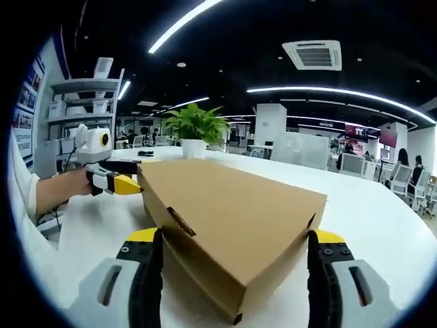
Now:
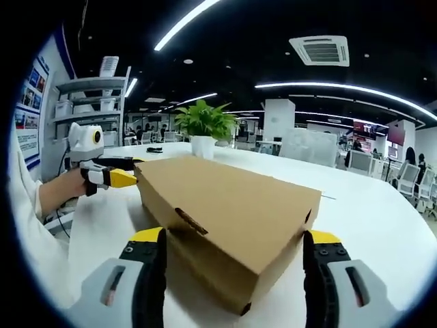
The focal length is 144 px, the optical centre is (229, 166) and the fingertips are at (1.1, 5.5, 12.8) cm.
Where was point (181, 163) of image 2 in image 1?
[178, 165]
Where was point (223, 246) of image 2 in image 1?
[212, 253]
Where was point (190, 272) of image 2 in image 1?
[185, 274]
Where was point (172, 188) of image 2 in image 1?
[168, 190]
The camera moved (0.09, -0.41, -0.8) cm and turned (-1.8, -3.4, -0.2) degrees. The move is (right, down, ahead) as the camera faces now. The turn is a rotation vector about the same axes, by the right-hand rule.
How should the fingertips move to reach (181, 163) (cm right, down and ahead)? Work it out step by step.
In image 1: (178, 165)
Lens distortion: small
Corrected for the turn = (178, 165) rotated by (1.8, 3.4, 0.2) degrees = (187, 160)
Parallax in x = 187 − 181 = 6 px, too small to triangulate
Estimated depth ≈ 24.1 cm
Right of the camera ≈ -8.3 cm
Down from the camera ≈ -0.5 cm
From the fingertips = (right, down, depth) − fingertips = (-8.3, -0.5, 24.1) − (1.1, 5.5, 12.8) = (-9.4, -6.0, 11.3) cm
Between the fingers? no
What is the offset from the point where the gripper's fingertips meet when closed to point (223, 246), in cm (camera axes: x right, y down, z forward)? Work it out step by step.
In image 1: (212, 253)
Lens distortion: too large to triangulate
Estimated depth ≈ 6.8 cm
Right of the camera ≈ -0.3 cm
Down from the camera ≈ 4.3 cm
From the fingertips = (right, down, depth) − fingertips = (-0.3, 4.3, 6.8) − (1.1, 5.5, 12.8) = (-1.4, -1.2, -6.0) cm
Between the fingers? no
